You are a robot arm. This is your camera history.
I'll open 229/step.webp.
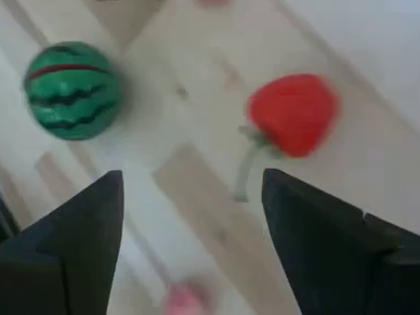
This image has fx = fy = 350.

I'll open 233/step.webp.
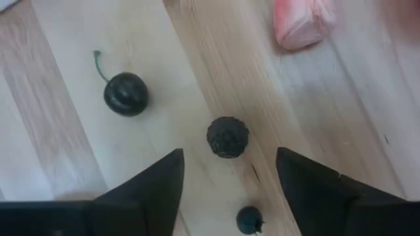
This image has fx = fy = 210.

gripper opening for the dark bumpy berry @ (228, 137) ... 23 mm.
